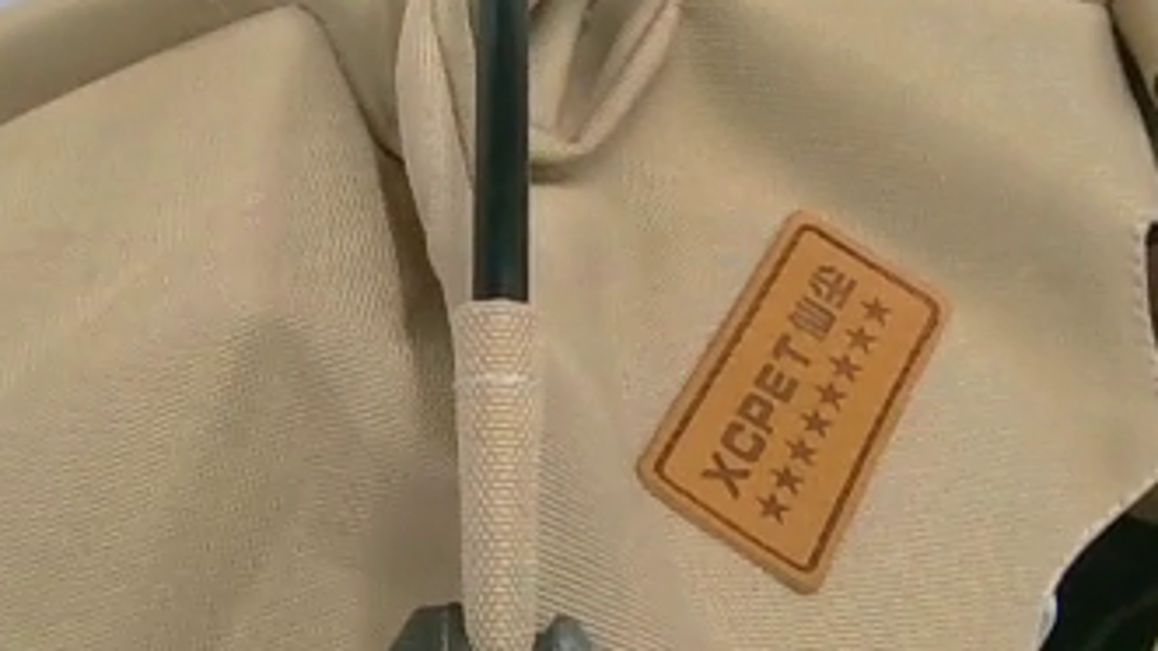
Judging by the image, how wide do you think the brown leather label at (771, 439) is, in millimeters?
31 mm
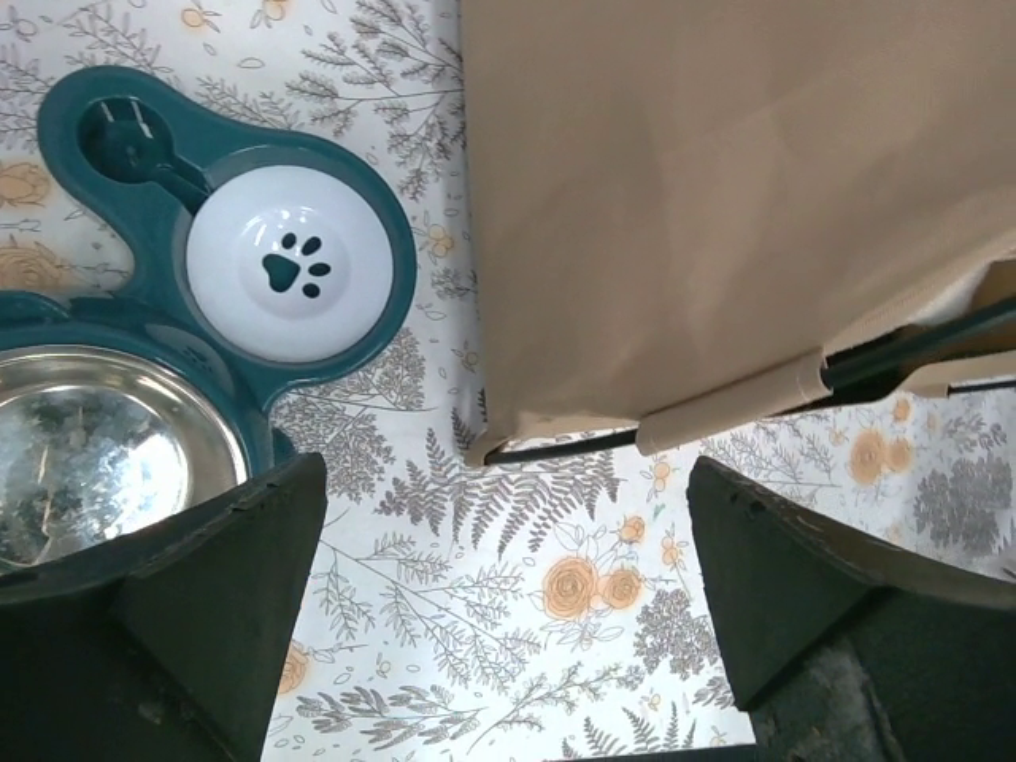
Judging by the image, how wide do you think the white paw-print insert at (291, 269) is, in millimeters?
91 mm
